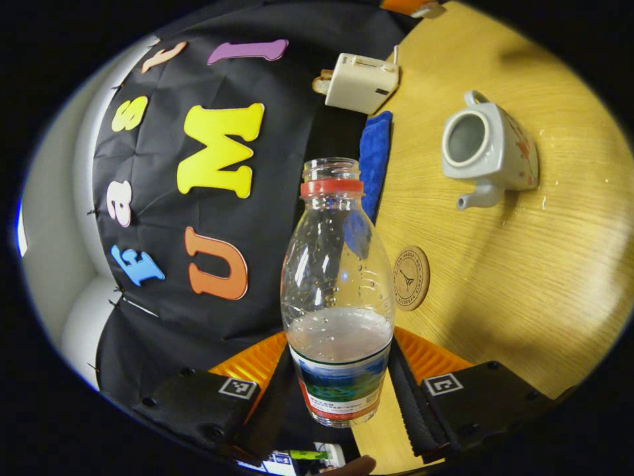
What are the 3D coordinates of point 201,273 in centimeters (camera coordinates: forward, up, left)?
(71.3, -15.1, 45.1)

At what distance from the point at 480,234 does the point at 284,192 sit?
1.744 ft

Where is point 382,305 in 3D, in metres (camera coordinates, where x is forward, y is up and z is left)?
(0.085, -0.034, -0.029)

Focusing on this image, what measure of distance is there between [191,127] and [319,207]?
74.3 cm

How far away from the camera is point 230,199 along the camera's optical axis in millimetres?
609

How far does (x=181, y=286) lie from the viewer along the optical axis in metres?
0.748

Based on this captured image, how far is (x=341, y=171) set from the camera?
85 millimetres

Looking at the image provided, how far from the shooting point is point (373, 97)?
1.302 feet

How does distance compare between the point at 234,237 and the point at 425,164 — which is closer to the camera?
the point at 425,164

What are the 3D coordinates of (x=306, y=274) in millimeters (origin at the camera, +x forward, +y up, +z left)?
(85, -17, 4)

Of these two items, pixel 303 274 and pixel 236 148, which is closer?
pixel 303 274

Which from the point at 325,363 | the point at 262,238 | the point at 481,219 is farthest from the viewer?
the point at 262,238

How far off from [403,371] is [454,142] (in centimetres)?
14.9

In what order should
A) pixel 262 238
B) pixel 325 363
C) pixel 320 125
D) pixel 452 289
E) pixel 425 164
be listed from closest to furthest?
pixel 325 363, pixel 452 289, pixel 425 164, pixel 320 125, pixel 262 238

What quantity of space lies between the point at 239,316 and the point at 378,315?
2.640 ft

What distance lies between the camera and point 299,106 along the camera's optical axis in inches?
20.60

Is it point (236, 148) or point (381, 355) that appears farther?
point (236, 148)

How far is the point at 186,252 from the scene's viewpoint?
2.278ft

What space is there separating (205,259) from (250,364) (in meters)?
0.717

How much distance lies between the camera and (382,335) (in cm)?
8.4

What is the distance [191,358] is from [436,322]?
37.71 inches

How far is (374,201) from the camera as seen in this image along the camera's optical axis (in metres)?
0.425

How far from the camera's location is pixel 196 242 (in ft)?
2.210
